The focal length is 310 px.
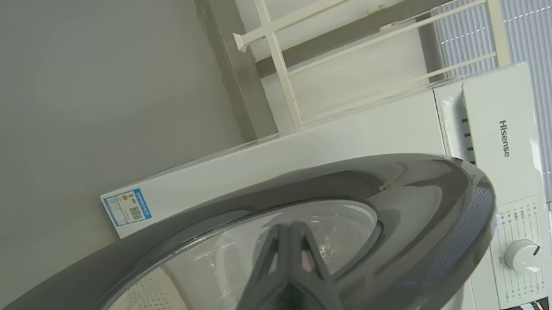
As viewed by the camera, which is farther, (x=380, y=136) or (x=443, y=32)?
(x=443, y=32)

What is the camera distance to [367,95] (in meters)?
1.234

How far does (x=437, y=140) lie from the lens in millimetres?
426

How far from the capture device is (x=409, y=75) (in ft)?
3.868

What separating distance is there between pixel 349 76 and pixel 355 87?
0.050 m

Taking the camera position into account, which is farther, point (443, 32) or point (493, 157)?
point (443, 32)

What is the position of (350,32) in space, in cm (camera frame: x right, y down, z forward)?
(28.8, -47.1, 120.5)

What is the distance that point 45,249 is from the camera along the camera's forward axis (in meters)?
0.561

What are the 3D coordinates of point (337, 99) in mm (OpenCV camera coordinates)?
(255, -229, 1280)

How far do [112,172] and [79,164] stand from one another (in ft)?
0.260

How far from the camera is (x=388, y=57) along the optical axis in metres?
1.186

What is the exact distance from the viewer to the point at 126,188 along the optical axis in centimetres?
64.3

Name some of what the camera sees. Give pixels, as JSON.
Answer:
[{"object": "white railing", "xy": [276, 53]}]

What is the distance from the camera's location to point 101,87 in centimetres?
78.8

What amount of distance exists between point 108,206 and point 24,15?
1.393ft

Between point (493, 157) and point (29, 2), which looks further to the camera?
point (29, 2)

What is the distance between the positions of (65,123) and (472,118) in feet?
2.489

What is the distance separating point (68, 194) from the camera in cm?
63.3
